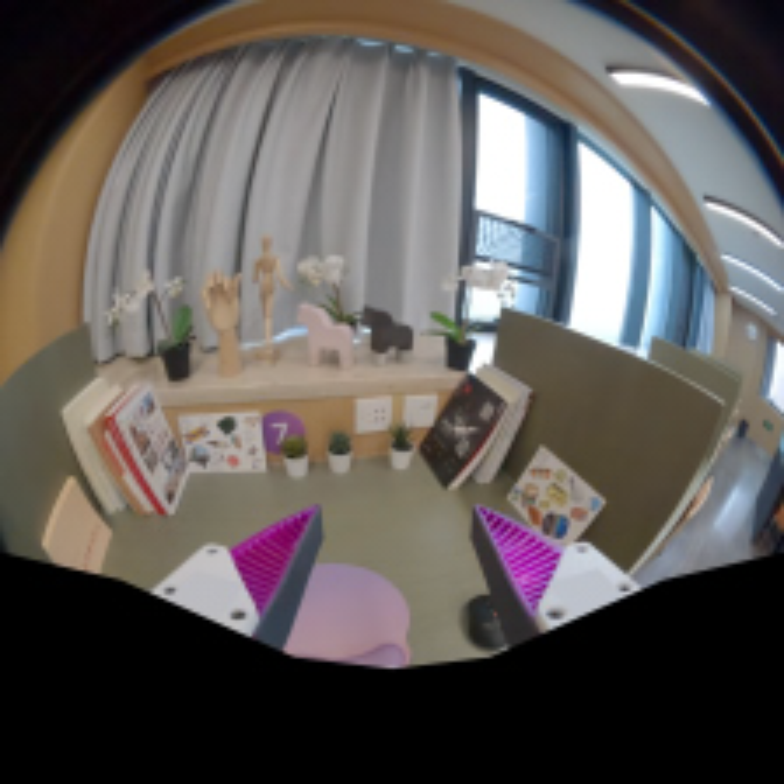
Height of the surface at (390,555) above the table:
0.0 centimeters
